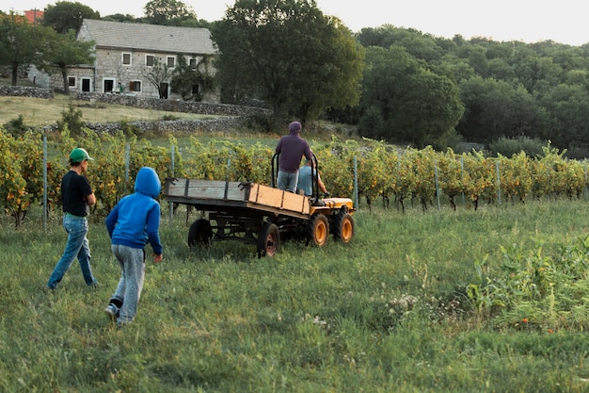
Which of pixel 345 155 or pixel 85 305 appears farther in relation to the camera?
pixel 345 155

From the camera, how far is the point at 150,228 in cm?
660

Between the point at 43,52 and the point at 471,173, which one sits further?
the point at 43,52

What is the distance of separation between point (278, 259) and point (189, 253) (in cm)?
139

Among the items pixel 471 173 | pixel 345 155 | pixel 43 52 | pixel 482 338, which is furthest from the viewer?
pixel 43 52

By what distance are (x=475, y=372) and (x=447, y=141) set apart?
60972mm

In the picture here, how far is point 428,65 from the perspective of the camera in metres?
68.8

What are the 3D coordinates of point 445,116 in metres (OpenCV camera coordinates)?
(13.21, -7.00, 61.38)

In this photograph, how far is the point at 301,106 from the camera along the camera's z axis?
51.4 metres

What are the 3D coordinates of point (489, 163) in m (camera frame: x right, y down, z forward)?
(6.61, -1.11, 23.75)

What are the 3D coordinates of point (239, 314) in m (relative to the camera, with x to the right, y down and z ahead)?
(-0.54, 1.15, 6.83)

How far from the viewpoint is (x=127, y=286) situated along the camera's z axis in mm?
6578

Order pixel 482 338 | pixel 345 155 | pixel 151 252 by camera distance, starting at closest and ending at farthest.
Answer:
pixel 482 338, pixel 151 252, pixel 345 155

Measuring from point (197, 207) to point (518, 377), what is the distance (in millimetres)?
6454

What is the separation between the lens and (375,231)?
1322 centimetres

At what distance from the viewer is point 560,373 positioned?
5027 mm

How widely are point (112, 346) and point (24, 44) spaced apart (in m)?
51.5

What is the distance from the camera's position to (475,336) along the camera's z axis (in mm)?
5980

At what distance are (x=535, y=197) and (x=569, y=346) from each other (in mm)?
22894

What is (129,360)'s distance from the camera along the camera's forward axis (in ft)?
18.1

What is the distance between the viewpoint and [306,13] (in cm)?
5203

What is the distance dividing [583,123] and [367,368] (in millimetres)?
71455
